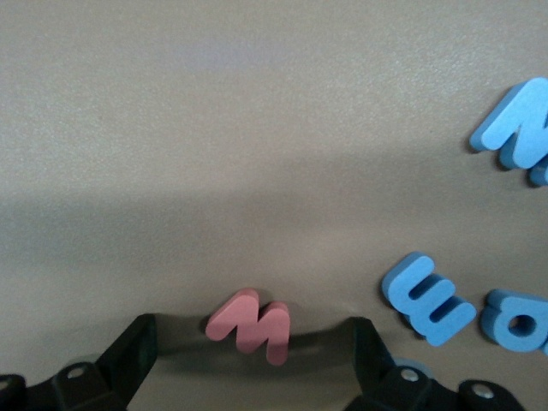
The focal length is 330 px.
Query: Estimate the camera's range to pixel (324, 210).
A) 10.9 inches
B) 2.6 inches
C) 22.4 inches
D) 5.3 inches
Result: D
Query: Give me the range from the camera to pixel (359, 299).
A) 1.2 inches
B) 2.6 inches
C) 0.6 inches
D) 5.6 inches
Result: D
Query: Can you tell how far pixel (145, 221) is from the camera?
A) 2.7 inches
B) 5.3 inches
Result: B
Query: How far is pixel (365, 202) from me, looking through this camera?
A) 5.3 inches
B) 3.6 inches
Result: A
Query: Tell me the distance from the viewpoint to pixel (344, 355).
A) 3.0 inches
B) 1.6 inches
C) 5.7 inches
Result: C
